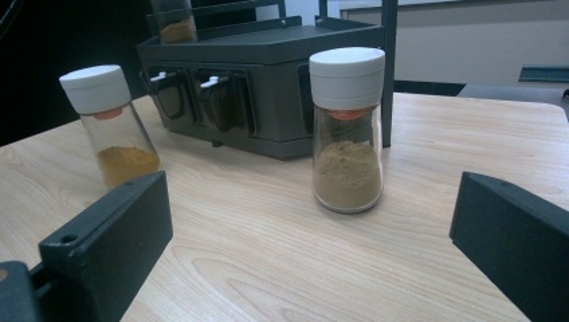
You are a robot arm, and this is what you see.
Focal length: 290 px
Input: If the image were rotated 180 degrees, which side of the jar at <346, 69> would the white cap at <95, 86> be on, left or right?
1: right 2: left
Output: 1
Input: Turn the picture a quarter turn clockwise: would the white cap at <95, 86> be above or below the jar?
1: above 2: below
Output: 1
